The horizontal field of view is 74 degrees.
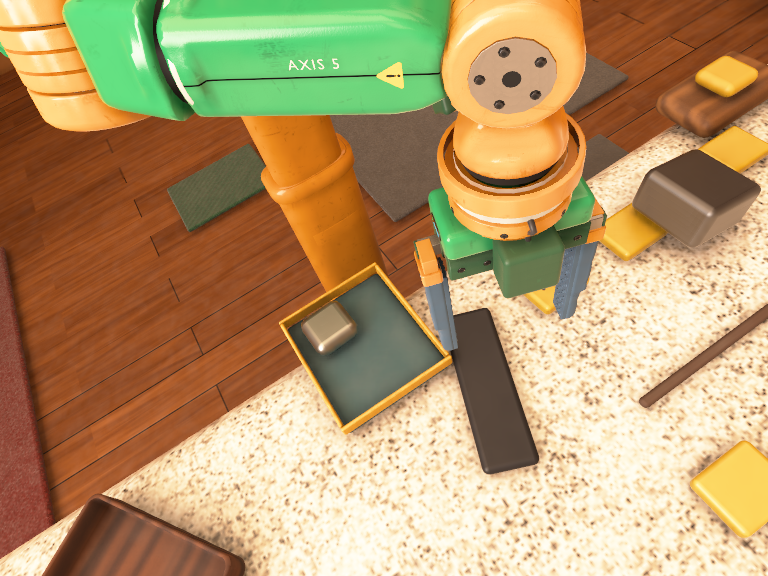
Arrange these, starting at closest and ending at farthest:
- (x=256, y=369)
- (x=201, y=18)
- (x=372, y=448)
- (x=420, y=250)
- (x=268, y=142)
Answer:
(x=201, y=18) < (x=420, y=250) < (x=372, y=448) < (x=268, y=142) < (x=256, y=369)

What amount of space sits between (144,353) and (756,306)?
1732 mm

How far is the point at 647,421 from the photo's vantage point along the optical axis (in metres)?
0.44

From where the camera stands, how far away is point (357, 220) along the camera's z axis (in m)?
0.96

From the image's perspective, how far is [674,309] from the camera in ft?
1.62

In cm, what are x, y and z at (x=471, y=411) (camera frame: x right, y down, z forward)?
(8.0, 11.2, 46.6)

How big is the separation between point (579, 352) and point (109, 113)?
0.43 meters

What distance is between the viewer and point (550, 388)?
1.560ft

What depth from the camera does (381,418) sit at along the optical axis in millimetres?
491

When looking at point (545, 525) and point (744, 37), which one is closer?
point (545, 525)

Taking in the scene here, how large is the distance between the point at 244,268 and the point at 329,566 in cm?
153.6

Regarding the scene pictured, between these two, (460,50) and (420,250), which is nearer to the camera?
(460,50)

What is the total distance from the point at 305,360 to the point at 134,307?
157.6 cm

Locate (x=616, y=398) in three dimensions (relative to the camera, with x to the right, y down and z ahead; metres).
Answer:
(0.209, 0.099, 0.459)

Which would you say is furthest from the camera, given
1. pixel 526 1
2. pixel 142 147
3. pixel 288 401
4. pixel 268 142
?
pixel 142 147

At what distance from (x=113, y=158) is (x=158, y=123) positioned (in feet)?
0.88

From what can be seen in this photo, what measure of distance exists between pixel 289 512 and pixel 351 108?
378 mm

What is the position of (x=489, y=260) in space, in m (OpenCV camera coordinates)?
(0.059, -0.015, 0.288)

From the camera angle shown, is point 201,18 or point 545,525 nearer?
point 201,18

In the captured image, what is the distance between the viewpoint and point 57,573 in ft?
1.47

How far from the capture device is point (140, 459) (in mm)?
1536

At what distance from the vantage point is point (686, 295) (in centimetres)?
49.9

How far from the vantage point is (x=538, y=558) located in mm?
405
